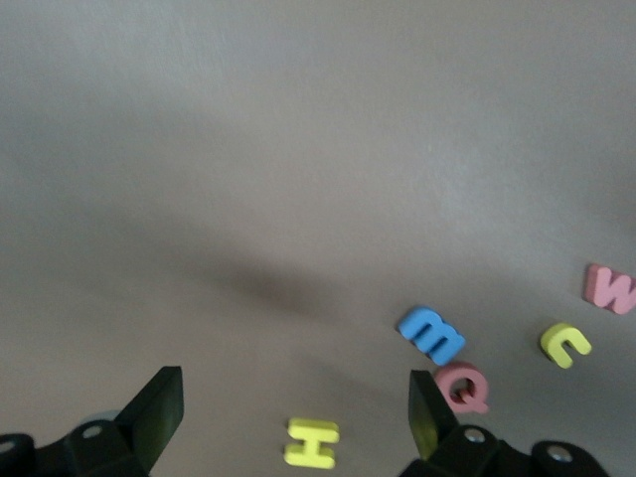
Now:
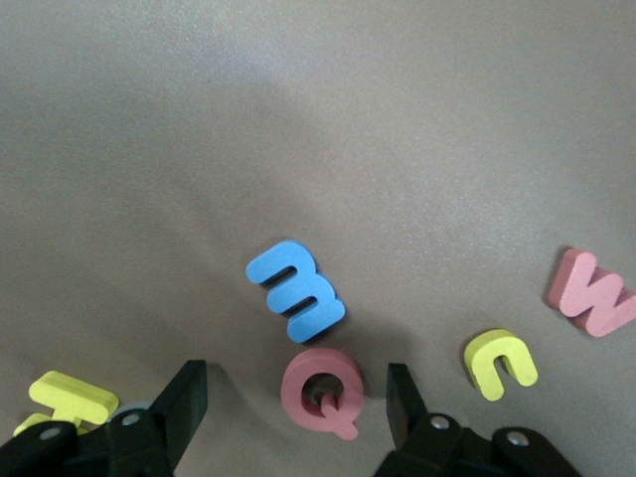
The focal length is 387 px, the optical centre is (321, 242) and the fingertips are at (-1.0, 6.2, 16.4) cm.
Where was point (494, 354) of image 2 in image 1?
[560, 340]
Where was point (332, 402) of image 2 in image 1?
[468, 394]
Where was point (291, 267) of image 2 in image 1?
[427, 324]
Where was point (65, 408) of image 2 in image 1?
[310, 438]
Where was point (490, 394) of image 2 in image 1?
[563, 364]
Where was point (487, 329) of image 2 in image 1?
[551, 325]
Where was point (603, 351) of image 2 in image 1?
[627, 321]
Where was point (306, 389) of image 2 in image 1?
[449, 390]
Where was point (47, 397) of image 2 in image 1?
[299, 433]
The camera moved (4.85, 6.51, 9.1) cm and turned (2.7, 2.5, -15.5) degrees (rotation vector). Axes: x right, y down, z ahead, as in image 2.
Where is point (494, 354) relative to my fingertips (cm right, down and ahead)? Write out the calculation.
In image 1: (560, 340)
Lens distortion: small
With the camera's turn undone = (560, 340) rotated by (-2.7, -2.5, 15.5) degrees = (505, 415)
Parallax in y = 415 − 354 = 61 px
Pixels from centre = 415 − 242 = 173 px
Depth = (focal length × move down − pixels from centre × move ahead) ÷ parallax = (387 × 6.51 − 173 × 9.1) ÷ 61 = (2519.37 − 1574.3) ÷ 61 = 945.07 ÷ 61 = 15.5 cm
Right of the camera = (x − centre x) × depth ÷ focal length = (494 − 321) × 15.5 ÷ 387 = 6.9 cm
Down from the camera = (y − centre y) × depth ÷ focal length = (354 − 242) × 15.5 ÷ 387 = 4.5 cm
From the fingertips = (right, down, depth) − fingertips = (6.9, 4.5, 15.5) − (-1.0, 6.2, 16.4) = (7.9, -1.7, -0.9) cm
Between the fingers? no
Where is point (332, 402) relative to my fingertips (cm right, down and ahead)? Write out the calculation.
In image 1: (468, 394)
Lens distortion: small
With the camera's turn undone = (468, 394) rotated by (-2.7, -2.5, 15.5) degrees = (404, 445)
Parallax in x = 404 − 332 = 72 px
Pixels from centre = 404 − 321 = 83 px
Depth = (focal length × move right − pixels from centre × move ahead) ÷ parallax = (387 × 4.85 − 83 × 9.1) ÷ 72 = (1876.95 − 755.3) ÷ 72 = 1121.65 ÷ 72 = 15.6 cm
Right of the camera = (x − centre x) × depth ÷ focal length = (332 − 321) × 15.6 ÷ 387 = 0.4 cm
Down from the camera = (y − centre y) × depth ÷ focal length = (402 − 242) × 15.6 ÷ 387 = 6.4 cm
From the fingertips = (right, down, depth) − fingertips = (0.4, 6.4, 15.6) − (-1.0, 6.2, 16.4) = (1.4, 0.2, -0.8) cm
Between the fingers? yes
